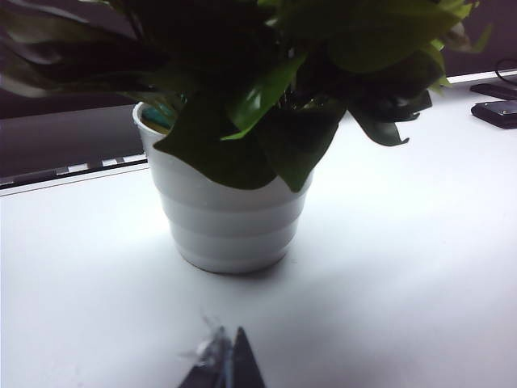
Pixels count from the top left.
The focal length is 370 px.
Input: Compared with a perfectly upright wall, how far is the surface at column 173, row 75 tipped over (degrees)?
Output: 17°
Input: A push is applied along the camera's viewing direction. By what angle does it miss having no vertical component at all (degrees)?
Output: 30°
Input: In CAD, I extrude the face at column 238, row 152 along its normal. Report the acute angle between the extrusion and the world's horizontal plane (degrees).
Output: 22°
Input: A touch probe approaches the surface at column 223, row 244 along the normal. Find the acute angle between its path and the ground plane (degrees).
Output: 9°
